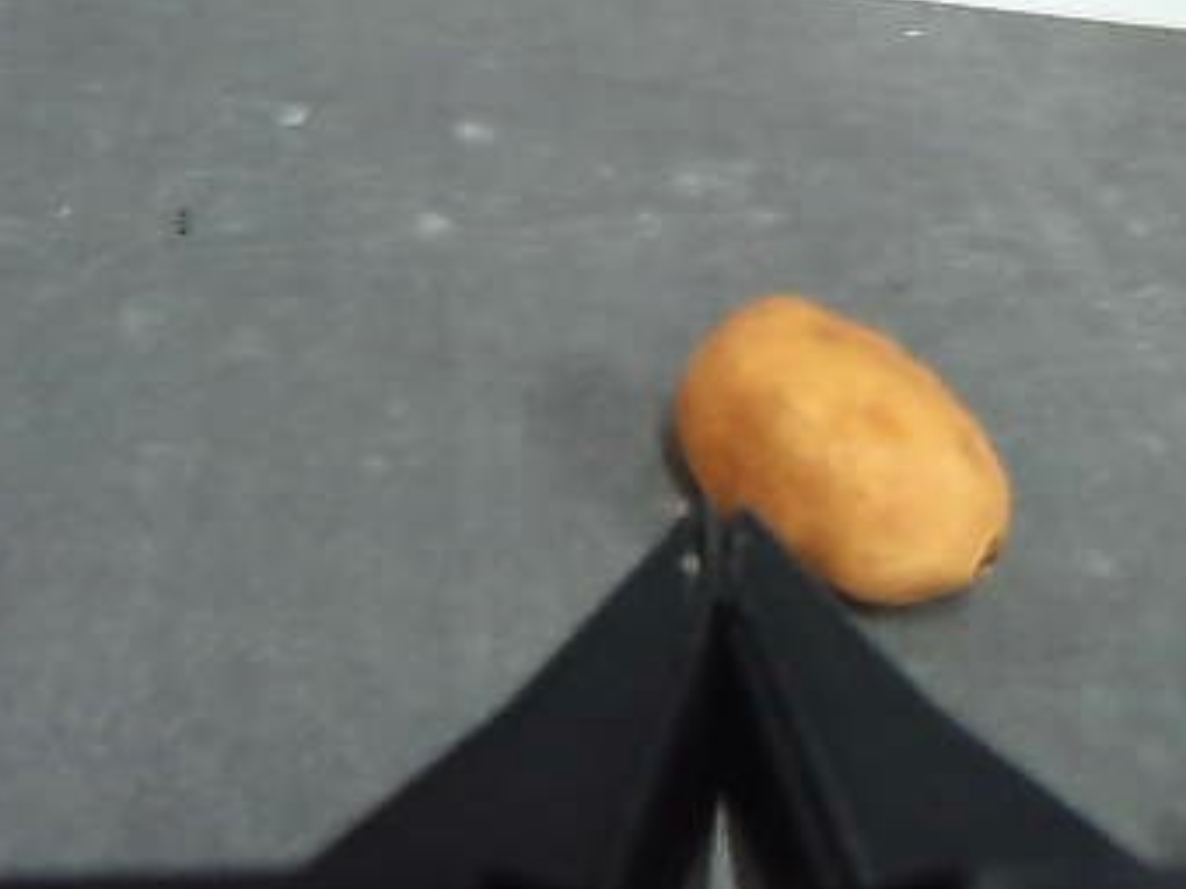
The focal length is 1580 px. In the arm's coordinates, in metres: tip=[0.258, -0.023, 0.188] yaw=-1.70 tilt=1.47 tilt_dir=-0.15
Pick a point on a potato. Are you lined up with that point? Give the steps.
Potato: at (841, 446)
Going straight down, the gripper lands: below the picture
Offset right in the picture ≈ 0.055 m
Offset up in the picture ≈ 0.209 m
Picture right, in the arm's axes = (cos(yaw), sin(yaw)) = (cos(-1.70), sin(-1.70)) = (-0.129, -0.992)
Picture up, in the arm's axes = (-sin(yaw), cos(yaw)) = (0.992, -0.129)
Move = offset right * picture right + offset up * picture up = 0.055 * (-0.129, -0.992) + 0.209 * (0.992, -0.129) = (0.200, -0.082) m
Goal = tip + move = (0.258, -0.023) + (0.200, -0.082) = (0.458, -0.105) m
Distance to move = sqrt(0.200^2 + (-0.082)^2) = 0.216 m
Lined up (within 0.02 m)? 0.216 >= 0.02, so no
